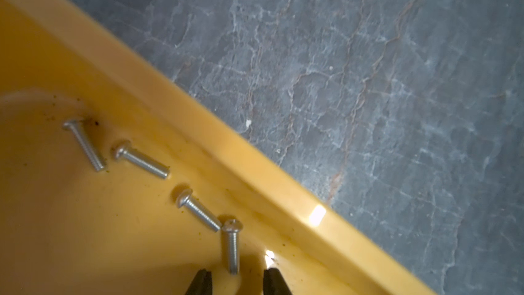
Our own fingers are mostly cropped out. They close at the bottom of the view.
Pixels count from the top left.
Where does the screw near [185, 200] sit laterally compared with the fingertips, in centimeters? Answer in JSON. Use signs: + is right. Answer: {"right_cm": -2.2}
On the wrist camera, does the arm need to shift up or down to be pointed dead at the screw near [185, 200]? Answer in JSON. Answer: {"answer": "up"}
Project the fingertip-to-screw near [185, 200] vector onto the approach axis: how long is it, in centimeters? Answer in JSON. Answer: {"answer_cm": 1.6}
